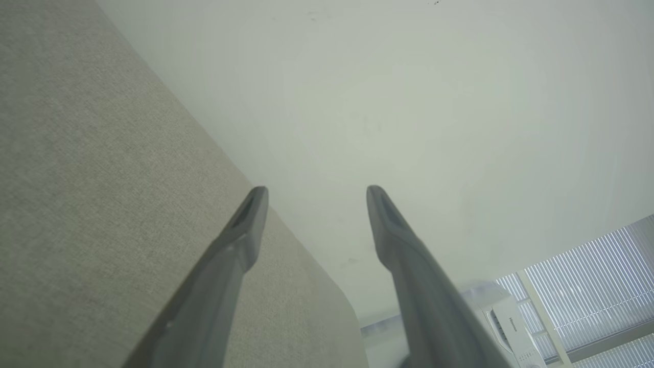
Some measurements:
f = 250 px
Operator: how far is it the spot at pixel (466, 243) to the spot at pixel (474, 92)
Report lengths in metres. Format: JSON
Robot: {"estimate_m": 0.597}
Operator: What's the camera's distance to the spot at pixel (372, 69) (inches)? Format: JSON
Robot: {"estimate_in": 22.8}
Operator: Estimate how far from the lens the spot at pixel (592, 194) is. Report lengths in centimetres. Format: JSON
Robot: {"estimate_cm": 87.1}
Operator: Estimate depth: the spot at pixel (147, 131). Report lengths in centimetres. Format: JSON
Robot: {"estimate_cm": 27.9}
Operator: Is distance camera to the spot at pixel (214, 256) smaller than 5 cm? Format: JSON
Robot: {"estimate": false}
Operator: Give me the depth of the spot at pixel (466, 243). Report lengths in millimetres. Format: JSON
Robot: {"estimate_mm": 962}
